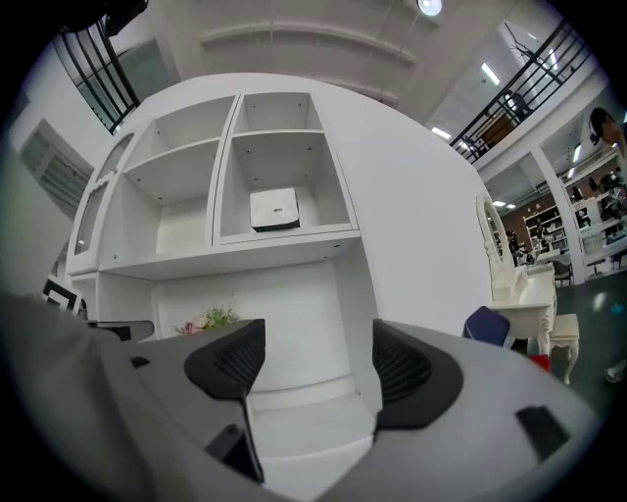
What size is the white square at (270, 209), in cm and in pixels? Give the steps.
Actual span ~ 8.7 cm
Endpoints: (250, 212), (298, 207)
Apparent span = sqrt((298 - 250)**2 + (212 - 207)**2) = 48 px
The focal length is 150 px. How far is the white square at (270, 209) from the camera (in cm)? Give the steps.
Distance = focal length * actual span / apparent span = 150 * 8.7 / 48 = 27.2 cm
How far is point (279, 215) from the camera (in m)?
0.250
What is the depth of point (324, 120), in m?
0.373
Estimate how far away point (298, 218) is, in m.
0.250
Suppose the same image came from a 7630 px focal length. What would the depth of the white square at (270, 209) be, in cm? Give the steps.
Distance = focal length * actual span / apparent span = 7630 * 8.7 / 48 = 1382.9 cm
